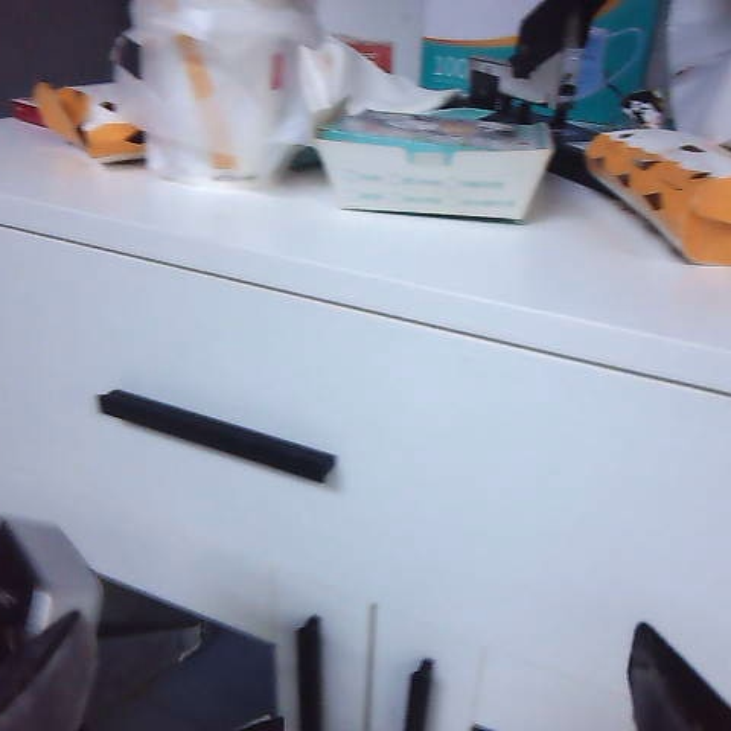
[request] From the camera's view, can you rule out the orange packet at column 719, row 200 being to the left of the wrapped cup?
[reply] Yes.
[request] For a grab at the centre of this view, which way would the grab be too far relative to the wrapped cup, right or left?
[reply] Right.
